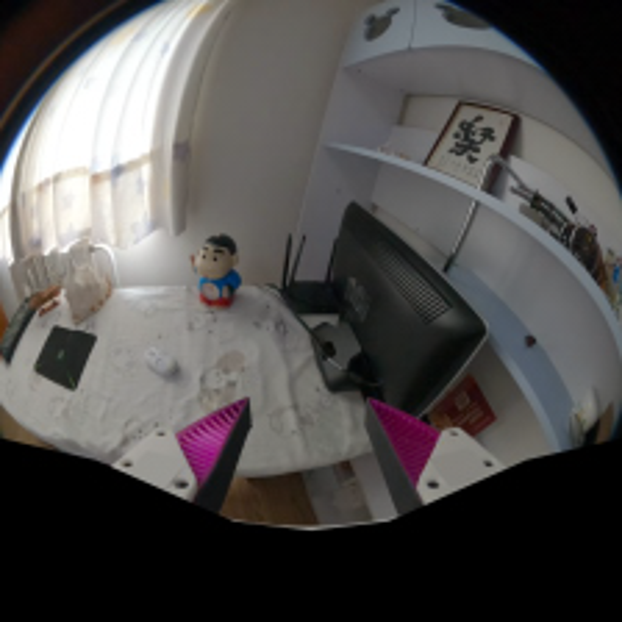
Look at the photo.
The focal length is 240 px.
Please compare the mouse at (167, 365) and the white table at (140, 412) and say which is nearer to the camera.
The white table, I think.
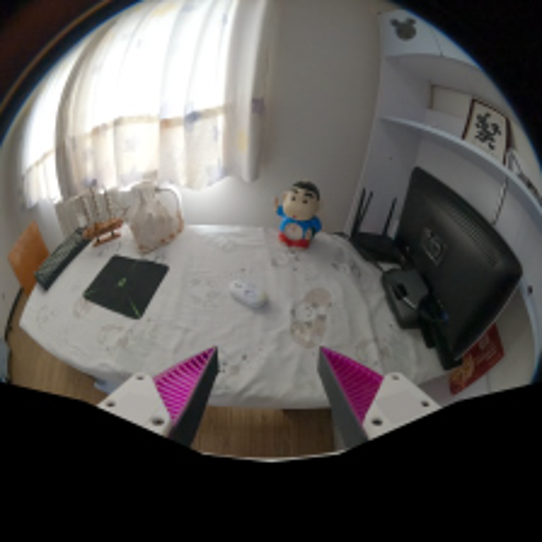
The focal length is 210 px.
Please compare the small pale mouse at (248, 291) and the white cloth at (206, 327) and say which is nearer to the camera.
The white cloth, I think.
